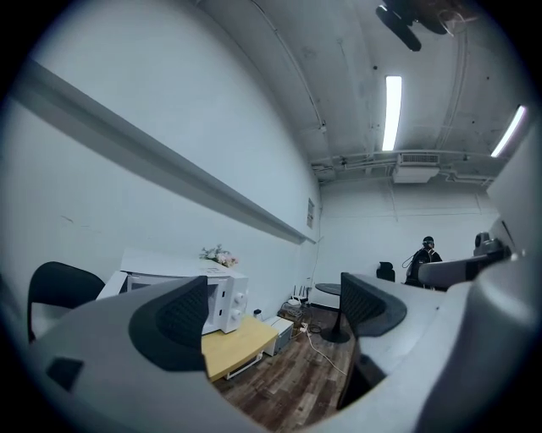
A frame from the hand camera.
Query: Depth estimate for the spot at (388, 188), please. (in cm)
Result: The camera is 245.8 centimetres from the spot at (388, 188).
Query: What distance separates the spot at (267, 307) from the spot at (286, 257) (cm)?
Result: About 77.2 centimetres, straight-line.
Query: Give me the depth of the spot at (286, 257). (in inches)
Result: 75.3 inches from the camera.
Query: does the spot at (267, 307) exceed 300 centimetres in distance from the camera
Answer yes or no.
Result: no
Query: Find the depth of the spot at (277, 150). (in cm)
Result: About 142.9 centimetres.
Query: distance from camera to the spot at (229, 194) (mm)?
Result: 974 millimetres or so.
